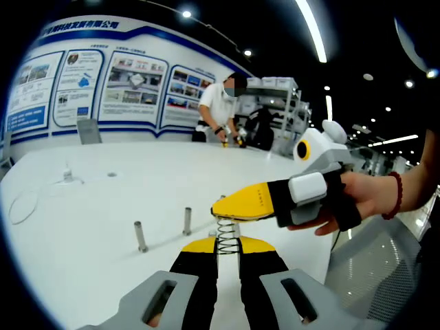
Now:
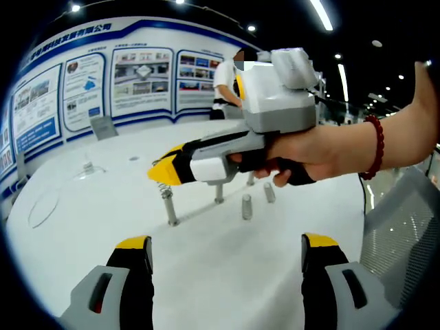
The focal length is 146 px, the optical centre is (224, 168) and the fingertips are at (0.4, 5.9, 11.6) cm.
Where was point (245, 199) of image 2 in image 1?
[211, 234]
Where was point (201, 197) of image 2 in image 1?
[169, 228]
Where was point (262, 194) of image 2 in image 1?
[229, 230]
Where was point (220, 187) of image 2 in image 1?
[188, 219]
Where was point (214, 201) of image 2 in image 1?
[182, 232]
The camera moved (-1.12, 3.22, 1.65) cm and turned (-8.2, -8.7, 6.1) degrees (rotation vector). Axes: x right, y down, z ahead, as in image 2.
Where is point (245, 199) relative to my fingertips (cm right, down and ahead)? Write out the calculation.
In image 1: (211, 234)
Lens distortion: too large to triangulate
Depth by eye ≈ 25.0 cm
Right of the camera ≈ 3.8 cm
Down from the camera ≈ 5.3 cm
From the fingertips = (right, down, depth) - fingertips = (3.8, 5.3, 25.0) - (0.4, 5.9, 11.6) = (3.4, -0.6, 13.4) cm
Is that point where the fingertips would close? no
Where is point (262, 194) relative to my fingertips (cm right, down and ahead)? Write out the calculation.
In image 1: (229, 230)
Lens distortion: too large to triangulate
Depth by eye ≈ 28.1 cm
Right of the camera ≈ 7.7 cm
Down from the camera ≈ 5.1 cm
From the fingertips = (right, down, depth) - fingertips = (7.7, 5.1, 28.1) - (0.4, 5.9, 11.6) = (7.3, -0.8, 16.5) cm
Is that point where the fingertips would close? no
